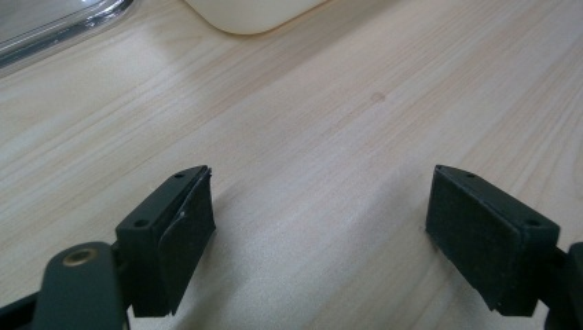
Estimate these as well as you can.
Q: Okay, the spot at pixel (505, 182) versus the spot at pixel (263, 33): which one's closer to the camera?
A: the spot at pixel (505, 182)
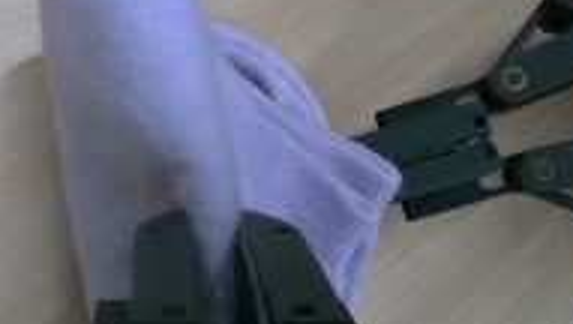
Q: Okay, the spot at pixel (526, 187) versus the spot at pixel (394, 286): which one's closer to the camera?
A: the spot at pixel (526, 187)
